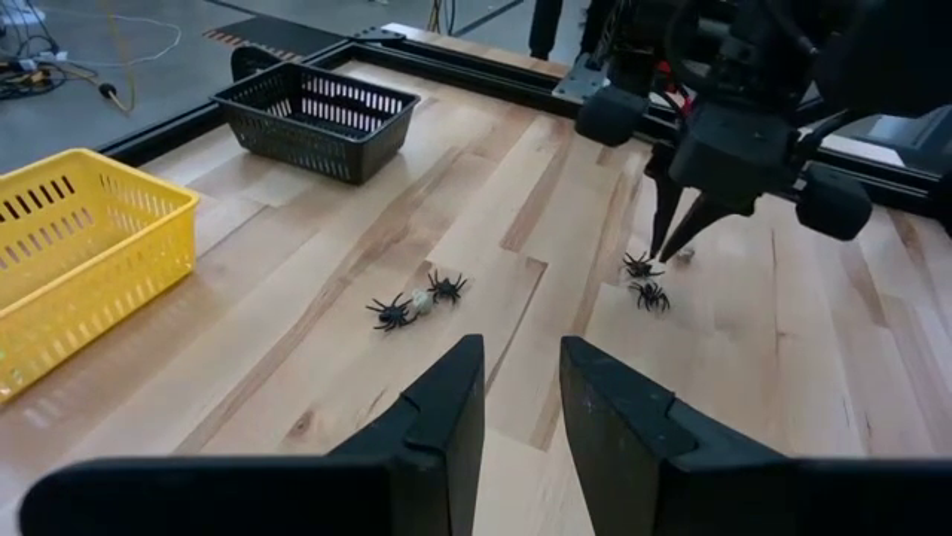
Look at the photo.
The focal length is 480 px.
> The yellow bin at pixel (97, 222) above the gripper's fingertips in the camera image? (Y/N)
Y
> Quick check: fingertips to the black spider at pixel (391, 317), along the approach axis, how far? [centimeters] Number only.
19.4
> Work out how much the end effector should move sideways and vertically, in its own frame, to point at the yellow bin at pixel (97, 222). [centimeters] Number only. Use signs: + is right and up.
(-28.5, -2.8)
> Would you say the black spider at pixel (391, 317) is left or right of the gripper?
left
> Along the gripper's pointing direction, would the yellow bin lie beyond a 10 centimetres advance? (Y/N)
Y
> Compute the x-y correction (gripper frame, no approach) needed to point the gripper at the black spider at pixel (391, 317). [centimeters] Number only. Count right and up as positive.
(-7.0, -8.2)
